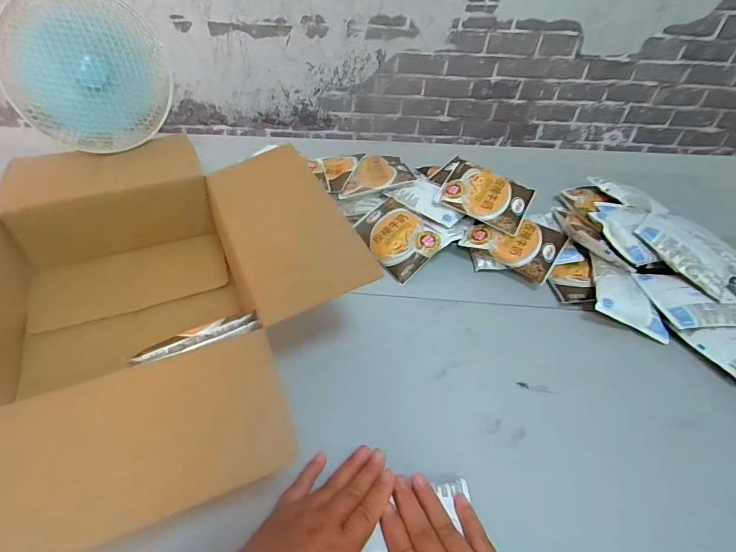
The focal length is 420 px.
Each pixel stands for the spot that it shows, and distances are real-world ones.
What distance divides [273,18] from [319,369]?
79.4 centimetres

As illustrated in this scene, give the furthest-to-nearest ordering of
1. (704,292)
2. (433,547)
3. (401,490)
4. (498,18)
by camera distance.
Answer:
(498,18) > (704,292) > (401,490) > (433,547)

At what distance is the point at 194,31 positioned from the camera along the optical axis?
0.90 m

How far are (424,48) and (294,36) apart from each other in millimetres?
298

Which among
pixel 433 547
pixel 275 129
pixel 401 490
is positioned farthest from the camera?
pixel 275 129

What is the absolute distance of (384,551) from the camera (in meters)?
0.35

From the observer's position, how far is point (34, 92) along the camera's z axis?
53.4cm

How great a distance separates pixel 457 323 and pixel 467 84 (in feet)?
2.39

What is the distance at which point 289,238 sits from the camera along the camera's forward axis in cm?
48.3

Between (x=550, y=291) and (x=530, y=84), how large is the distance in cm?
65.6

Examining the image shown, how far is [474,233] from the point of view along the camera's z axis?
0.67 meters

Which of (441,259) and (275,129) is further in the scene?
(275,129)

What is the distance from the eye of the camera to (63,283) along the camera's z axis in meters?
0.52

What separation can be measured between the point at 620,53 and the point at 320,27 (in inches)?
27.36

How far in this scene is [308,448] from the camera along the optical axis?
52.2 centimetres

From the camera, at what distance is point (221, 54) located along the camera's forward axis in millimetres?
945

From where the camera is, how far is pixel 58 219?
0.51m

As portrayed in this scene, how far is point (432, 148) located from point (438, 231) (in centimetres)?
56.5

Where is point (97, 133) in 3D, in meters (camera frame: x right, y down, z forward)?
(-0.421, -0.220, 0.606)

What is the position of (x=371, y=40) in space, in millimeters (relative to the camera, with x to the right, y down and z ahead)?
(2, -537, 957)

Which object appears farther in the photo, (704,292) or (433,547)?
(704,292)

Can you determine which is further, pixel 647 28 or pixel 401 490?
pixel 647 28

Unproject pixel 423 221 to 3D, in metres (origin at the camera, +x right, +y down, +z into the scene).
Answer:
(0.084, -0.087, 0.673)
